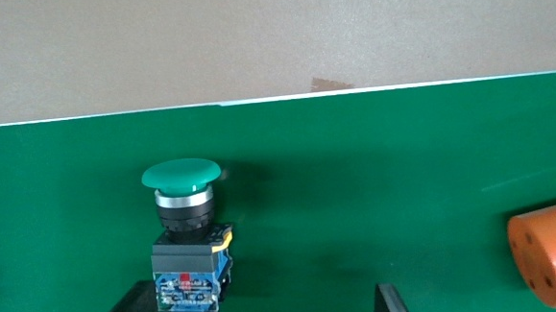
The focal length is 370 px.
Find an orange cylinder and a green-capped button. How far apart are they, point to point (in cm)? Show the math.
Orange cylinder: at (552, 240), depth ~ 16.4 cm
Green-capped button: at (177, 178), depth ~ 17.0 cm
Offset in the image plane ~ 17.1 cm
Depth offset = 17.0 - 16.4 = 0.6 cm
Distance = sqrt(offset in the image plane**2 + depth offset**2) = sqrt(17.1**2 + 0.6**2) = 17.1 cm
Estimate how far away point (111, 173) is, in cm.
21.1
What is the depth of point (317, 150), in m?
0.20
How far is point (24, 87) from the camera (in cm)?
28.4
